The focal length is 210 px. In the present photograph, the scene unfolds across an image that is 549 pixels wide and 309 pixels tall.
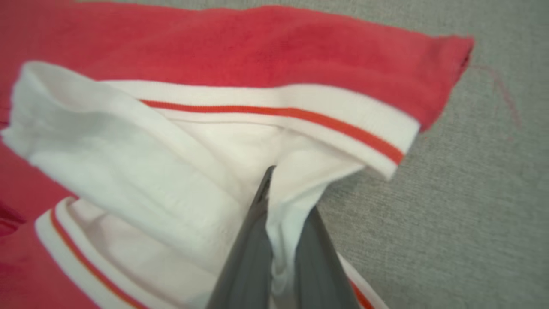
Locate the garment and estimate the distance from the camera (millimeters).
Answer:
(257, 51), 102 millimeters

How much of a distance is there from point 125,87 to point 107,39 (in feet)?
0.113

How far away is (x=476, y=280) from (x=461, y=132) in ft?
0.226

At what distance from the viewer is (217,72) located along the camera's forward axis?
4.02 inches

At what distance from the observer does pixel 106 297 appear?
7.7 centimetres

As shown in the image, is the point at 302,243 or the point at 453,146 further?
the point at 453,146

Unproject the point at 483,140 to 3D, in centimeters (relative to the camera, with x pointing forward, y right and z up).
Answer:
(10.3, 10.6, 0.6)

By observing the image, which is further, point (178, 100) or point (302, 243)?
point (178, 100)

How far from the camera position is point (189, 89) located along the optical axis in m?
0.101

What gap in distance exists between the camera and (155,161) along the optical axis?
0.296 feet

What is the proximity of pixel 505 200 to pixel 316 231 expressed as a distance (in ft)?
0.340

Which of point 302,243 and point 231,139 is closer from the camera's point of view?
point 302,243

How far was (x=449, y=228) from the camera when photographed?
9.4 centimetres

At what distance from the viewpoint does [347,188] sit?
9.7 centimetres

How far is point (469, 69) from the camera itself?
0.369 ft

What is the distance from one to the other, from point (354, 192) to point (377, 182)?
0.040 ft

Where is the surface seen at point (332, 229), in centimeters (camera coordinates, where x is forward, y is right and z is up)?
(9.4, 2.6, -3.4)

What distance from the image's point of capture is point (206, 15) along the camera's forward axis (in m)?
0.108
